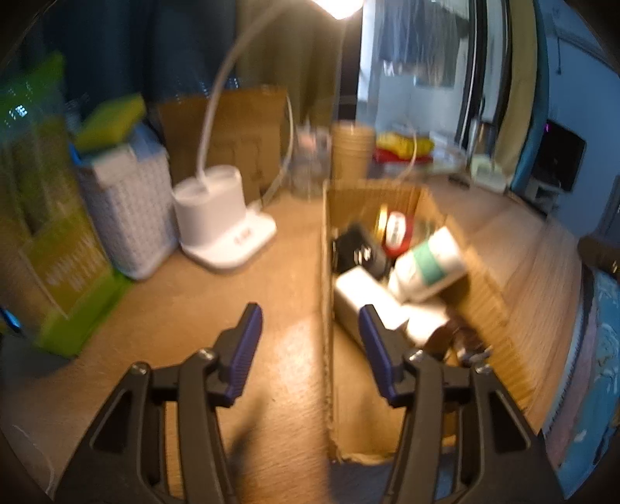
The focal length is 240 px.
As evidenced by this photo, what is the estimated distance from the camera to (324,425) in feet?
0.427

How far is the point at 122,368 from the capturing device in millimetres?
139

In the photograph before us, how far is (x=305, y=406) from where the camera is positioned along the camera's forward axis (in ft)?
0.462

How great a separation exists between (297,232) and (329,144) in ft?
0.446

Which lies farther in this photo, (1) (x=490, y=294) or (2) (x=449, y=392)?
(1) (x=490, y=294)

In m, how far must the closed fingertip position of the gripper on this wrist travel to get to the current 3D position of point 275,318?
0.078

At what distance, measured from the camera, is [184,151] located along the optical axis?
0.823ft

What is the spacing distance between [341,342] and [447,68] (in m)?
1.849

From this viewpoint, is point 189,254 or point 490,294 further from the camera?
point 189,254

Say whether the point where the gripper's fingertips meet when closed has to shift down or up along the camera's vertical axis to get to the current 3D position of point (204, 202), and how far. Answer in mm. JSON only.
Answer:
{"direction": "up", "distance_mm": 83}

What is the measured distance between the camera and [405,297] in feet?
0.596

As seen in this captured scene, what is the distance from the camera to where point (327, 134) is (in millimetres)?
332

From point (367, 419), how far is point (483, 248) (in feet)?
0.975

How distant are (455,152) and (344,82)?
35.8 cm

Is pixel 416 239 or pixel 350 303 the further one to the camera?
pixel 416 239

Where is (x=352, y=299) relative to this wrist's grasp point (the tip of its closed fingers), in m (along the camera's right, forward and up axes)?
(0.031, 0.030, 0.000)

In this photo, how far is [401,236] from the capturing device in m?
0.211

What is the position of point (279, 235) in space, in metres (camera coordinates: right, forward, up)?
(-0.034, 0.290, 0.017)

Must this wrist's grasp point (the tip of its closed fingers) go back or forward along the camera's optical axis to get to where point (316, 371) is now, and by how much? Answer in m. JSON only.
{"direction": "forward", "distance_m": 0.032}

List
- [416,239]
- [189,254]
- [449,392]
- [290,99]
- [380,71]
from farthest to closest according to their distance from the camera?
1. [380,71]
2. [290,99]
3. [189,254]
4. [416,239]
5. [449,392]

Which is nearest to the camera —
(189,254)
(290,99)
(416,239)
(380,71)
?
(416,239)

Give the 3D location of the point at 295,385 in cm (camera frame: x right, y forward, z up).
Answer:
(-0.9, 15.3, -10.0)

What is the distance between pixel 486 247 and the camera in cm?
28.9

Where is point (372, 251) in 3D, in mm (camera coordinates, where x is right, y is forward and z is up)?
(56, 197, -1)

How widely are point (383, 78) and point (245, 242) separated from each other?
245.0 cm

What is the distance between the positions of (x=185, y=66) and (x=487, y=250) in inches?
21.11

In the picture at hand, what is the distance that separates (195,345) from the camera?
0.561 ft
